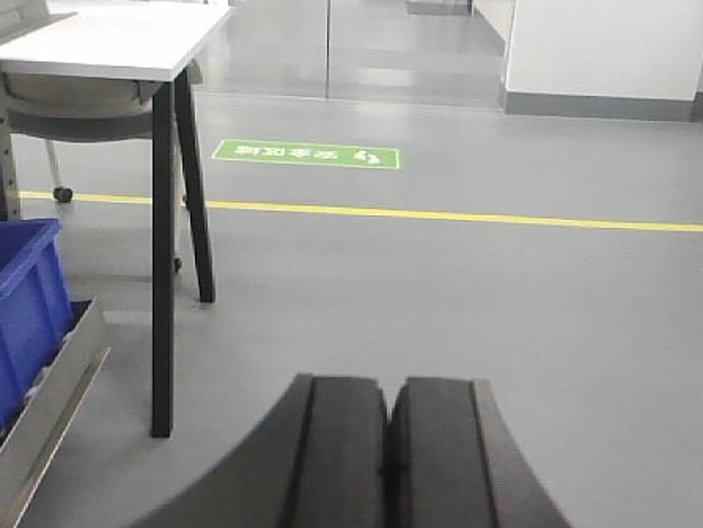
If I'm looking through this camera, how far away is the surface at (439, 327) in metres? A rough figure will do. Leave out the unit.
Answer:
2.0
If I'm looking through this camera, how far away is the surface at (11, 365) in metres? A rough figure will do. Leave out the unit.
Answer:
1.1
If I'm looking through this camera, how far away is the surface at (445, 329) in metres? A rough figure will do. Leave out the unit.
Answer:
2.0
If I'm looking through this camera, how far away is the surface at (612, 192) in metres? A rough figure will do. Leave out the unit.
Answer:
3.0
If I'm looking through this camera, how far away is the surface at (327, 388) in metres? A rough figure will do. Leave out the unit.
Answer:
0.1
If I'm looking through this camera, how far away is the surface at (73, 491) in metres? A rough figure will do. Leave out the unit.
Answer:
1.5
